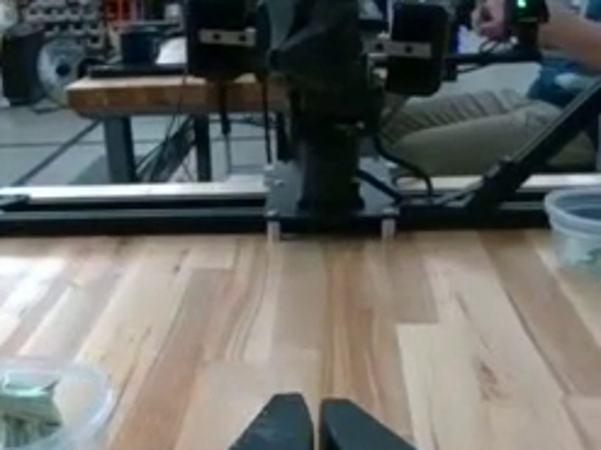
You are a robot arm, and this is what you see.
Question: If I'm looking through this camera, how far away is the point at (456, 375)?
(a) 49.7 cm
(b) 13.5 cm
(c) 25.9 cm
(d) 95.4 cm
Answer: a

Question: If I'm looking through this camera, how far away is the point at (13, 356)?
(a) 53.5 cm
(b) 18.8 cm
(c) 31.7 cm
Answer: a

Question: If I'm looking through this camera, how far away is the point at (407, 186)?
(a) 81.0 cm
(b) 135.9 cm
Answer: a

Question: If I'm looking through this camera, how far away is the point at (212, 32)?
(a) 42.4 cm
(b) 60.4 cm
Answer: b

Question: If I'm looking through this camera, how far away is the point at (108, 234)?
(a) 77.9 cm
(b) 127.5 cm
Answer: a

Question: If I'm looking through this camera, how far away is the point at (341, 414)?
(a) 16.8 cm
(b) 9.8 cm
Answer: b

